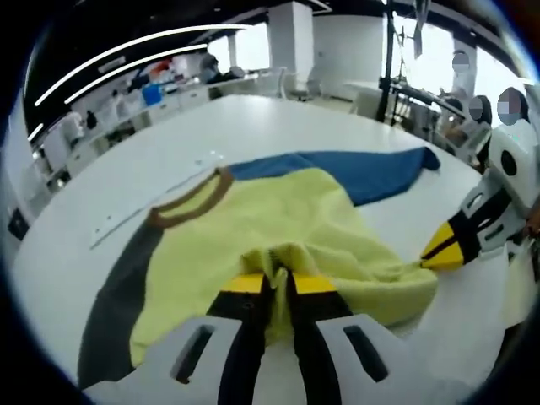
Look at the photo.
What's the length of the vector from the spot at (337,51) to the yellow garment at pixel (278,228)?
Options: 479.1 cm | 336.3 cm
479.1 cm
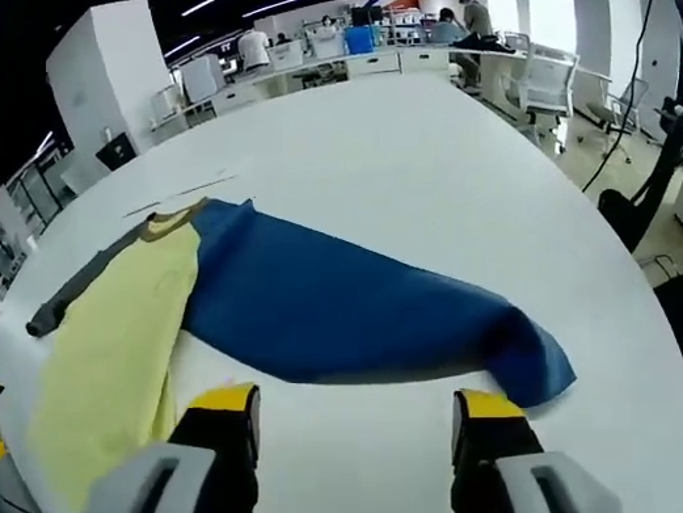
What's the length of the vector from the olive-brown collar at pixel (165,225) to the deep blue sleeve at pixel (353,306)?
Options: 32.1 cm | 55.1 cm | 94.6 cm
32.1 cm
